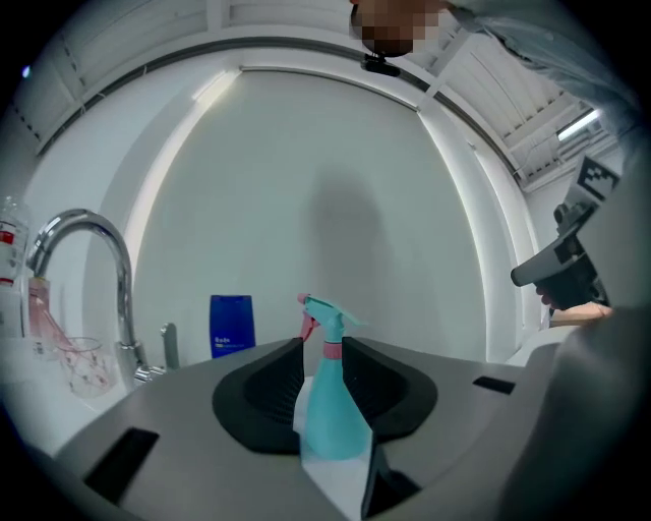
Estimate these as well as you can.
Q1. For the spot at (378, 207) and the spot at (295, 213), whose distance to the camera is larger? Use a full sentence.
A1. When the spot at (378, 207) and the spot at (295, 213) are compared by camera distance, the farther is the spot at (378, 207).

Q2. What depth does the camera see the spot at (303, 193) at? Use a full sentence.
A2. The camera sees the spot at (303, 193) at a depth of 18.3 inches.

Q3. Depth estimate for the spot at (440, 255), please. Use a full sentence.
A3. The spot at (440, 255) has a depth from the camera of 22.6 inches.

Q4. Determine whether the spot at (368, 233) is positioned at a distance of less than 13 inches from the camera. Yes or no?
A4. no

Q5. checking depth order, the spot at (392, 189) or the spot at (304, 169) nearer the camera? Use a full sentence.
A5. Between the spot at (392, 189) and the spot at (304, 169), the one that comes first in depth is the spot at (304, 169).

